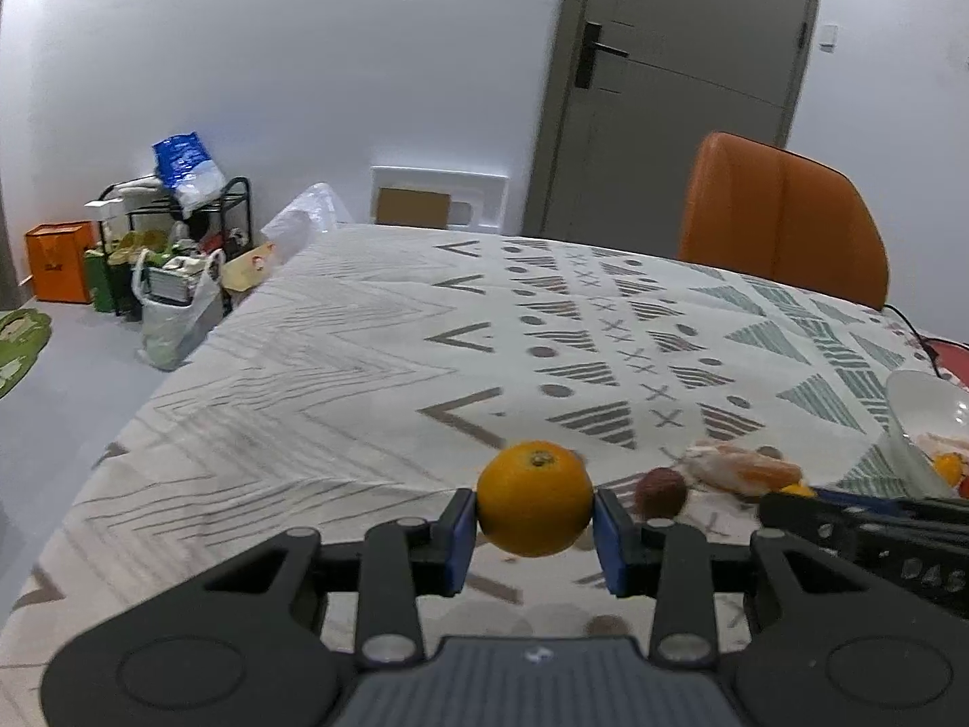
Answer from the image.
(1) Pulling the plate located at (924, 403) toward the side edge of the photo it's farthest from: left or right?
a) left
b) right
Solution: a
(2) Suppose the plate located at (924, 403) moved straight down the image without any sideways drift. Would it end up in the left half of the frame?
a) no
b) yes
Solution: a
